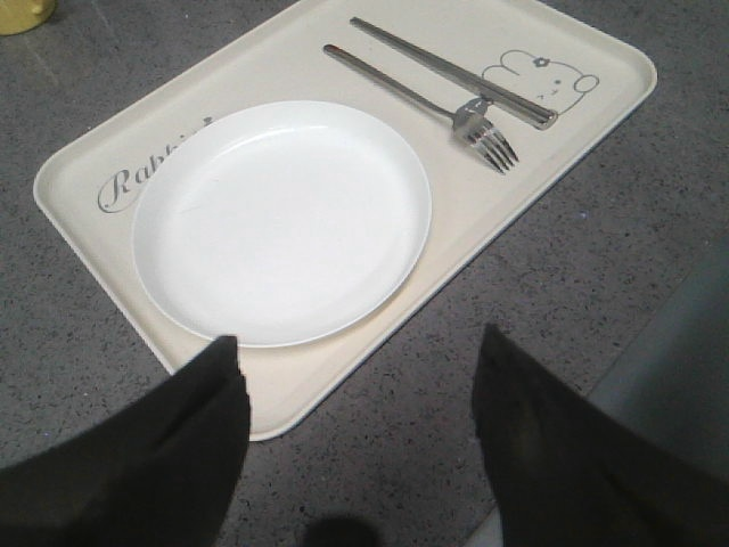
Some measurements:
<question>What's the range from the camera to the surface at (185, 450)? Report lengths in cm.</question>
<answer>8.2</answer>
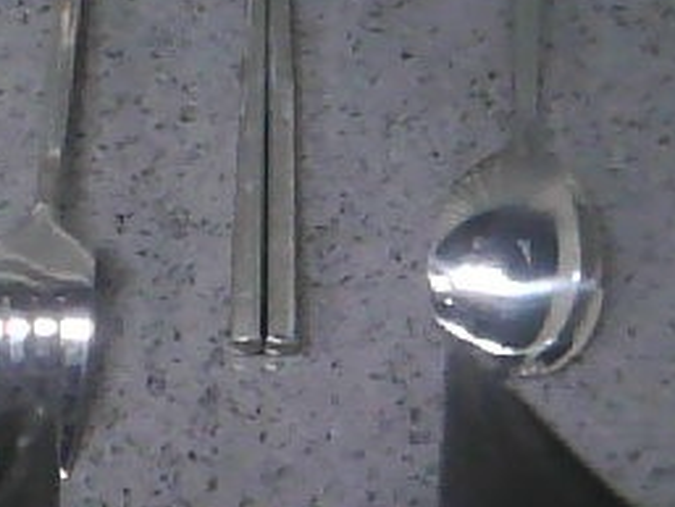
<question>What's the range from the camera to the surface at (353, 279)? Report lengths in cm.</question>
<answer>27.9</answer>
